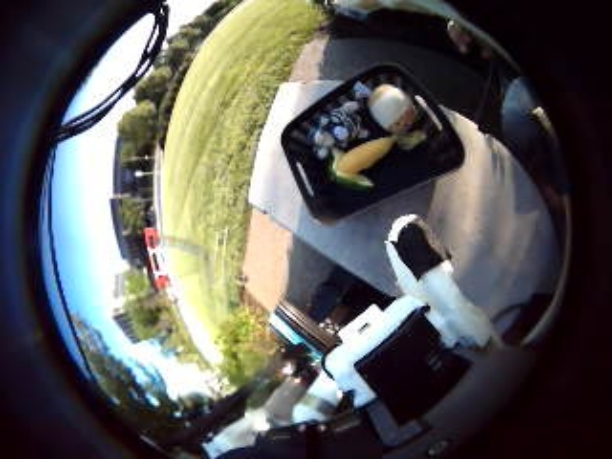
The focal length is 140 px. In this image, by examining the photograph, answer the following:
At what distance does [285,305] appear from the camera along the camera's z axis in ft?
1.454

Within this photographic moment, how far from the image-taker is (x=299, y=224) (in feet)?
1.846

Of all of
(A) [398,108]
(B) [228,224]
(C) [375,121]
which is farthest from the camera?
(B) [228,224]

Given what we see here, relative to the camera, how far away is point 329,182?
45.3 cm

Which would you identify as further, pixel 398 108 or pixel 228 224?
pixel 228 224

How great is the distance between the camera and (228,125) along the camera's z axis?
161.9cm

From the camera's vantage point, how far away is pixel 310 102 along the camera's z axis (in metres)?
0.439

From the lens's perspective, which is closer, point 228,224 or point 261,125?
point 261,125

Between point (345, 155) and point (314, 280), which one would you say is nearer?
point (345, 155)

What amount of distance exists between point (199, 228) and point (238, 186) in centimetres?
190.4

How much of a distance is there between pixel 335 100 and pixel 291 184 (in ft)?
1.068

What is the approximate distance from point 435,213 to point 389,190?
143 millimetres

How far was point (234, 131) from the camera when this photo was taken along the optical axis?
5.076ft

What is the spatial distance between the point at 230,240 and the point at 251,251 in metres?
0.487

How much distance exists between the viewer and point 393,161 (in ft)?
1.134

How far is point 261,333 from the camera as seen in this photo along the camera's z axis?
1.669 m

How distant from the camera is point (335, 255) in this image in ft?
1.652

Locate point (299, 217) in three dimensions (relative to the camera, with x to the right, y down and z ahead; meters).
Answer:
(-0.026, -0.036, 0.555)

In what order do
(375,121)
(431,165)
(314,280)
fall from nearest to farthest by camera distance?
(431,165) → (375,121) → (314,280)

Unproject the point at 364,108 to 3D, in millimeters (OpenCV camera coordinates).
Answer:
(174, -354, 339)

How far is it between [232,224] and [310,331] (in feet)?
5.937

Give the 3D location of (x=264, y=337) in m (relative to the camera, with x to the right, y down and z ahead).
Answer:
(-0.563, 1.518, 1.641)

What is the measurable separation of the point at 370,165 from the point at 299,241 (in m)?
1.006
